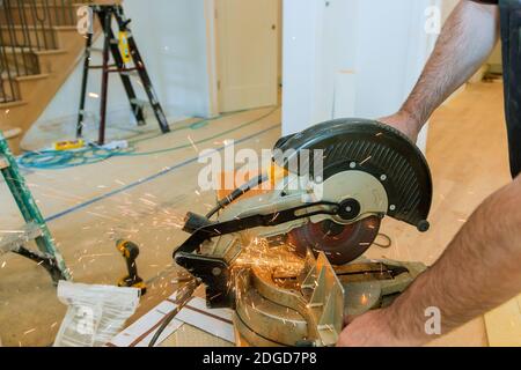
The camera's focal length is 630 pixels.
What would a ruler say the saw blade guard near (367, 158) is, lengthwise? Round it. Spell it out.
Answer: One foot.
